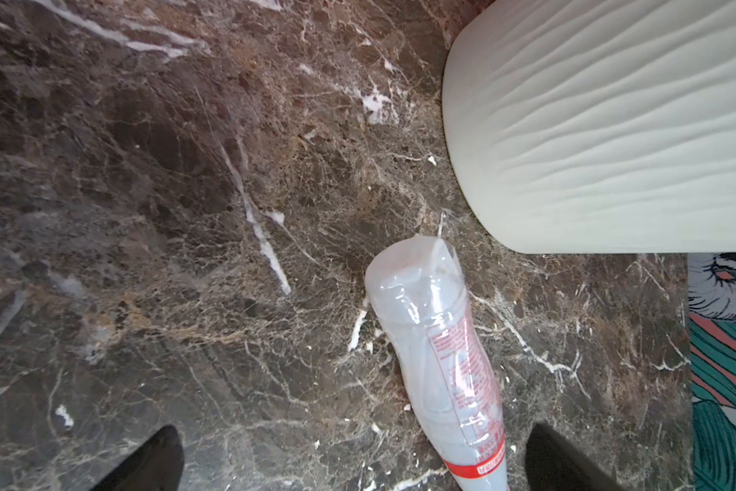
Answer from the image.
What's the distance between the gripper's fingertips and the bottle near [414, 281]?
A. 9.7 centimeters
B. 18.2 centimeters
A
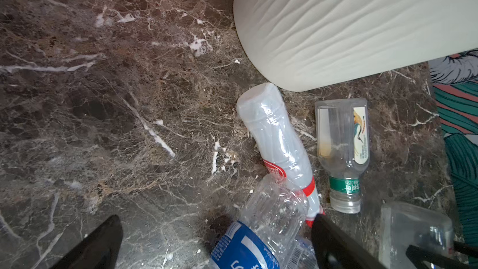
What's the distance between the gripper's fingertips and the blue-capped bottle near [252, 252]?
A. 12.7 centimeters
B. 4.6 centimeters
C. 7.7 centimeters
A
